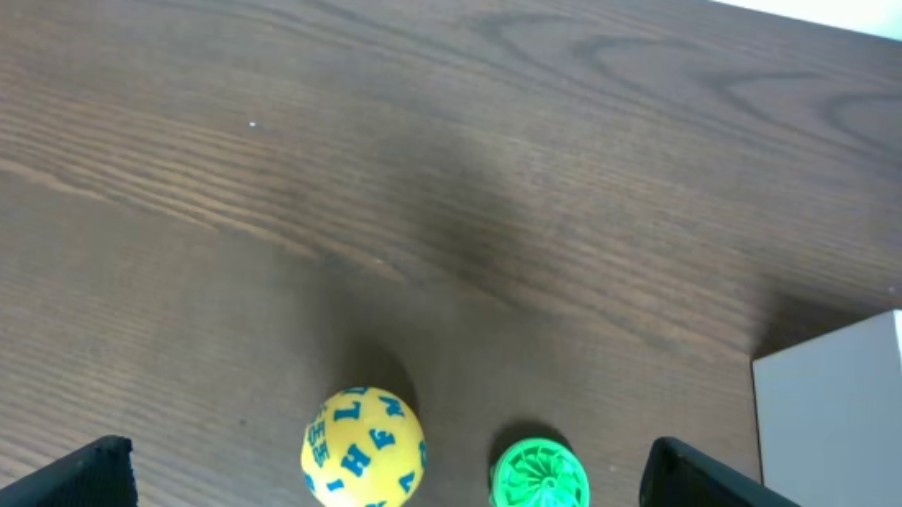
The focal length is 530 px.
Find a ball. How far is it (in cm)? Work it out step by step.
Location: (364, 452)
Endpoints: (302, 453), (425, 453)
Apparent size = 425 − 302 = 123 px
Actual size ≈ 6.1 cm
Distance = focal length × actual size / apparent size = 530 × 6.1 / 123 = 26.3 cm
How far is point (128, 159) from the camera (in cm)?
38.9
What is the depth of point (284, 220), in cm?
37.4
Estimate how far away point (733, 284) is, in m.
0.368
